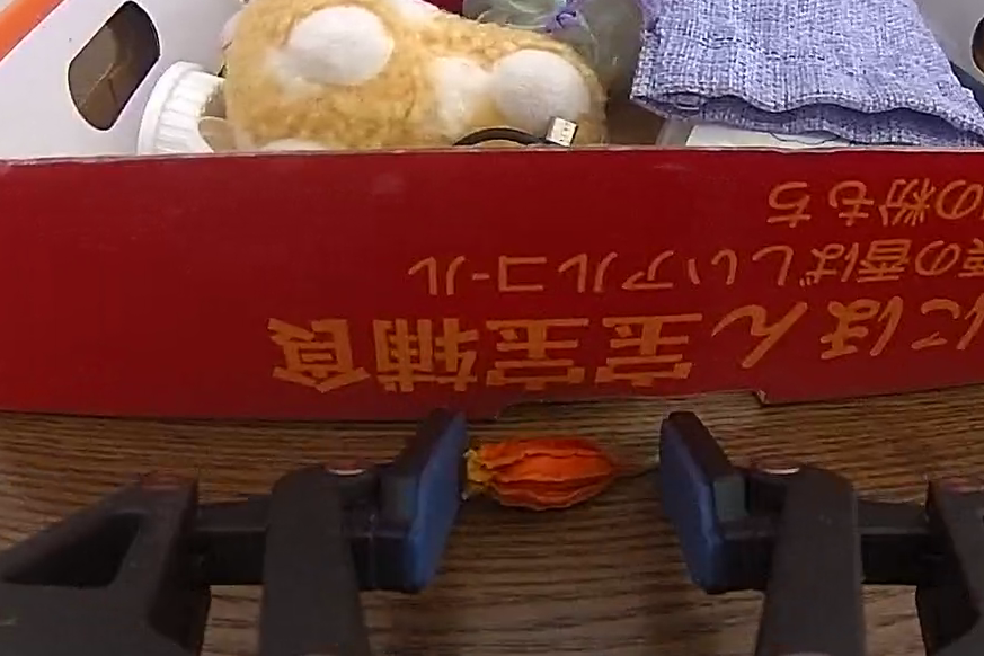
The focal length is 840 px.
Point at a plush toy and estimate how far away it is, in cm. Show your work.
Pixel: (392, 79)
Edge pixels: (220, 62), (586, 58)
Apparent span = √((586 - 220)² + (62 - 58)²) = 366 px
Real span ≈ 9.6 cm
Distance from the camera = focal length × real span / apparent span = 840 × 9.6 / 366 = 22.0 cm
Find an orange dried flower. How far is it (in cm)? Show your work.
Pixel: (541, 472)
Edge pixels: (554, 436), (554, 510)
Apparent span = 510 - 436 = 74 px
Real span ≈ 1.5 cm
Distance from the camera = focal length × real span / apparent span = 840 × 1.5 / 74 = 17.0 cm
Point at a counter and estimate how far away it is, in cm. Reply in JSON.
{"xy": [8, 485], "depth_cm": 15.5}
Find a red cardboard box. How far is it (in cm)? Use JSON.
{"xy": [459, 304], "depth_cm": 15.8}
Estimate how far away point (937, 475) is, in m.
0.172
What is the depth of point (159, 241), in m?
0.142
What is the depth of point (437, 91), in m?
0.208
